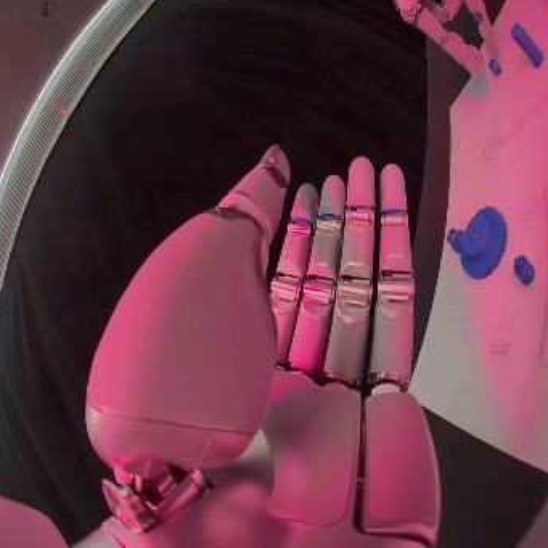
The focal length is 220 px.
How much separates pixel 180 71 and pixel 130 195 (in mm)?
507

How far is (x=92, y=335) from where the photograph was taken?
0.576 m

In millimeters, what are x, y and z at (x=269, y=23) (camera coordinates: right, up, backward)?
(11, 908, -727)

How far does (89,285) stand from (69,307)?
0.423ft

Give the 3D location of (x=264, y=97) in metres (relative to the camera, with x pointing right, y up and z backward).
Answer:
(-0.022, 0.496, -0.665)

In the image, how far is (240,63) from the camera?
697 millimetres

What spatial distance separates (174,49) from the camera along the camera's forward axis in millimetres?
755

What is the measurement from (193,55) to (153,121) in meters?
0.334

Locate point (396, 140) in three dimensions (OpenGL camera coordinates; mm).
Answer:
(419, 339, -615)

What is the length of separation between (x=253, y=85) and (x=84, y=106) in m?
0.996

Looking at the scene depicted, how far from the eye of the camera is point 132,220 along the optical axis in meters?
0.628

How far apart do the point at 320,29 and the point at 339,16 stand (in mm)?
152

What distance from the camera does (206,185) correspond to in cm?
62.9

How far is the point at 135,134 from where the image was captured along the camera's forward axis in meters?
0.681

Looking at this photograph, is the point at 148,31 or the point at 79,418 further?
the point at 148,31

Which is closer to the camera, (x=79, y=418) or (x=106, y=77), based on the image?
(x=79, y=418)

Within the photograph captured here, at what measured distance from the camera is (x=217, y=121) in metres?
0.662

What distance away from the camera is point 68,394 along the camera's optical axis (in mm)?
541

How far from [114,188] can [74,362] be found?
55.3 centimetres

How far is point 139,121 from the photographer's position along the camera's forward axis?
69.2 centimetres
